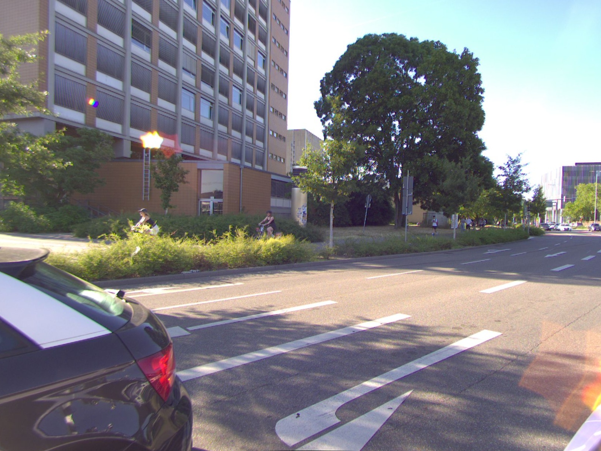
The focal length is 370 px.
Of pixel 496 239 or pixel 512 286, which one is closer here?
pixel 512 286

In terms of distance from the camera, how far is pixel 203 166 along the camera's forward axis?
89.1ft

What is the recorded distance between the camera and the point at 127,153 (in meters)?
33.1

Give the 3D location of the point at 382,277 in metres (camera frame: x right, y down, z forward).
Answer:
(2.23, 1.36, 10.03)

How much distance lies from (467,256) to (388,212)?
3027cm

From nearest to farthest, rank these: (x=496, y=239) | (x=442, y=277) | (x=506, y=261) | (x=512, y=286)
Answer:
1. (x=512, y=286)
2. (x=442, y=277)
3. (x=506, y=261)
4. (x=496, y=239)

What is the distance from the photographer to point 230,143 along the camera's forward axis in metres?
49.0

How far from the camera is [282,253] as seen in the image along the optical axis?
12.5 m

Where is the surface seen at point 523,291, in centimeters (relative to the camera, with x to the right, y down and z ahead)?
(489, 139, 803)

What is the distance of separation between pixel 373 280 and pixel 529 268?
20.3 feet

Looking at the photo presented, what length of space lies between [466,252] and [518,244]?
8.59 meters

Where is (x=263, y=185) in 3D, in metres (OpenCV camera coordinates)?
(-3.04, -3.25, 31.29)

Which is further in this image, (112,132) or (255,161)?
(255,161)

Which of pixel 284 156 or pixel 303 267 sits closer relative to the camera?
pixel 303 267

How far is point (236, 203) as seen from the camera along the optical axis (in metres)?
27.8

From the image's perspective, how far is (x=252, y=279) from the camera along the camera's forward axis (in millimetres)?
9618

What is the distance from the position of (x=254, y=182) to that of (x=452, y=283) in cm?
2266

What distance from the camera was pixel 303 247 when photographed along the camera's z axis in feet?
43.3

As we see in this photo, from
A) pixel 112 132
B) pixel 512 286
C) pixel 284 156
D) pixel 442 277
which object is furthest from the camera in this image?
pixel 284 156

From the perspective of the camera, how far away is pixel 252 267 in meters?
11.4

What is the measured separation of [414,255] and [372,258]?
2.83 meters

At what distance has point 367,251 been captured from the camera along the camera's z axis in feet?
51.6

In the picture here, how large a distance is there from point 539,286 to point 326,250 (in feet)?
23.4
